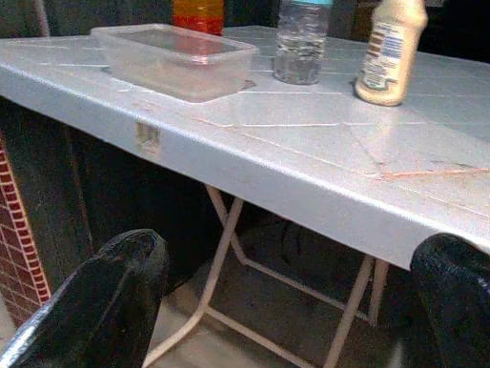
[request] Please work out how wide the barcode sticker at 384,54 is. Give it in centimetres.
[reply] 3.7 cm
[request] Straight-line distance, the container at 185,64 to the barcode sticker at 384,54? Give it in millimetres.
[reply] 210 mm
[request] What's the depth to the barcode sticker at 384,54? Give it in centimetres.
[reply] 41.1 cm
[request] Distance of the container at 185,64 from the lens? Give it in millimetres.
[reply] 377 mm
